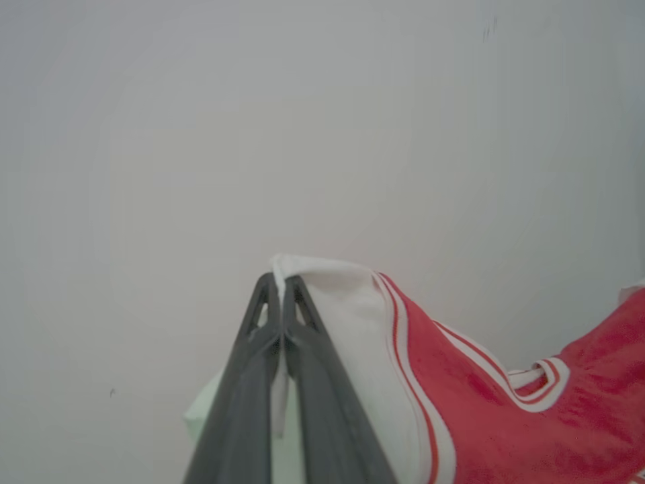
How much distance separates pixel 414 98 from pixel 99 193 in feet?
1.289

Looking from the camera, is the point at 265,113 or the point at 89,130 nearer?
the point at 89,130

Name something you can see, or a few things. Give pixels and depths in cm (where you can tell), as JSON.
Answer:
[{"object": "garment", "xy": [491, 417]}, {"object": "plain pale wall", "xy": [88, 169], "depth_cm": 30.7}]

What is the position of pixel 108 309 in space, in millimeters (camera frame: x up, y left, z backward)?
(-70, 218, -314)

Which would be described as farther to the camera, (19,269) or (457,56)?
(457,56)

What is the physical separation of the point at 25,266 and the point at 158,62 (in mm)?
247

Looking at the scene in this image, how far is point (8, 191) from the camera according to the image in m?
0.281

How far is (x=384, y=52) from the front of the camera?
0.421 m

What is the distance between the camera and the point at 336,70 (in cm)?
39.8

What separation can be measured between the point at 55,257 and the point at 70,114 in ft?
0.477

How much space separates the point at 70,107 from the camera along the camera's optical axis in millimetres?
297

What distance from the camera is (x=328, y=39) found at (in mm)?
392

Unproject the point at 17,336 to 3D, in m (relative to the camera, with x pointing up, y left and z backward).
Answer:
(-0.093, 0.293, -0.282)

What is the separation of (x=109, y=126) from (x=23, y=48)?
111 mm

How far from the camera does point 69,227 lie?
301mm

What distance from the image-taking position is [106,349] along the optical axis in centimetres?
31.4

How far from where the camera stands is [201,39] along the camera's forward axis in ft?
1.114
